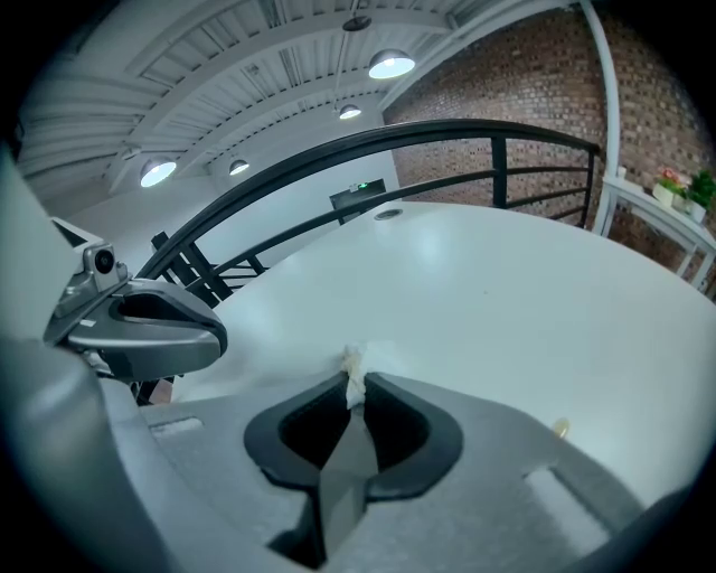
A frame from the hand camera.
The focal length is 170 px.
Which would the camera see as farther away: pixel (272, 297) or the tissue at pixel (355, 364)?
pixel (272, 297)

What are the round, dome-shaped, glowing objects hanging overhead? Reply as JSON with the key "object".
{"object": "pendant lamps"}

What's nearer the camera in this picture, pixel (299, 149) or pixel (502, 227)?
pixel (502, 227)

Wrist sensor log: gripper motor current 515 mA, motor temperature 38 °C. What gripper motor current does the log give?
515 mA

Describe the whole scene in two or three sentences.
A gripper with dark, curved fingers is pinching a small, whitish, crumpled item above a white table, and a second gripper is visible on the left. Behind the table are a black railing, a brick wall and a white wall. Dome-shaped lamps hang from a white ceiling, and potted plants sit on a white stand at the right.

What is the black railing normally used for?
It is normally used to keep people from falling over an edge.

